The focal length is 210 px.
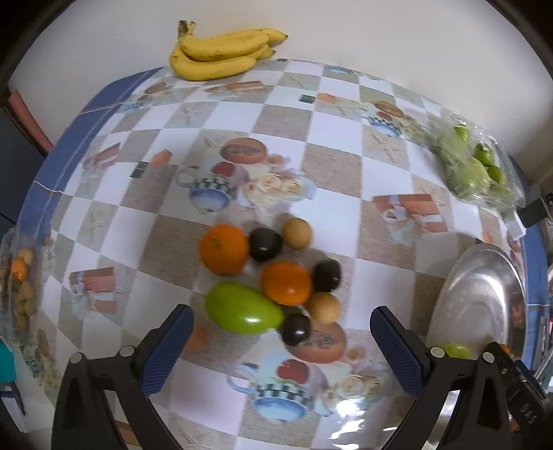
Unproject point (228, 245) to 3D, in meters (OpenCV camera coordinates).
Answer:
(-0.037, 0.002, 0.150)

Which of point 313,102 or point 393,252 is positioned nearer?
point 393,252

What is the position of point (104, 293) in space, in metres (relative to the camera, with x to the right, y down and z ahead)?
(-0.184, 0.052, 0.162)

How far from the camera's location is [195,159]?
0.212 meters

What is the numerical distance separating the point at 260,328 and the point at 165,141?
0.248 meters

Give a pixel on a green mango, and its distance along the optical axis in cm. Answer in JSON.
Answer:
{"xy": [242, 308], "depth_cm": 13.6}

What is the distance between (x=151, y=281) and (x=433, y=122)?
0.465 metres

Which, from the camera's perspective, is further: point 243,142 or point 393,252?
point 243,142

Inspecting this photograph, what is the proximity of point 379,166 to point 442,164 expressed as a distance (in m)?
0.121

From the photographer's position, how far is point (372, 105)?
0.828 feet

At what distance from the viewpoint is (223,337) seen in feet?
0.514

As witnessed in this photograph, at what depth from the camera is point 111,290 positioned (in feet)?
0.536

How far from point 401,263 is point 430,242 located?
0.050m

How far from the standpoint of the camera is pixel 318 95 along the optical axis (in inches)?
9.94

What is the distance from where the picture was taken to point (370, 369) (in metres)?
0.148

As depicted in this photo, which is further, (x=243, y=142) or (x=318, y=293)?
(x=243, y=142)

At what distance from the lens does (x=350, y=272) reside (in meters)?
0.176

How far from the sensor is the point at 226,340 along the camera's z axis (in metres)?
0.156
